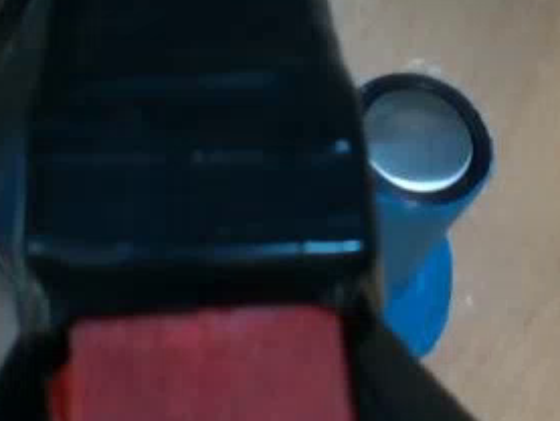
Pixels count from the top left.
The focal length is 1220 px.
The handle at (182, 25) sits 0.10 m from the camera.
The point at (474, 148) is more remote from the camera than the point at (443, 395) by 0.10 m.
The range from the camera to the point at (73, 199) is 0.09 m.
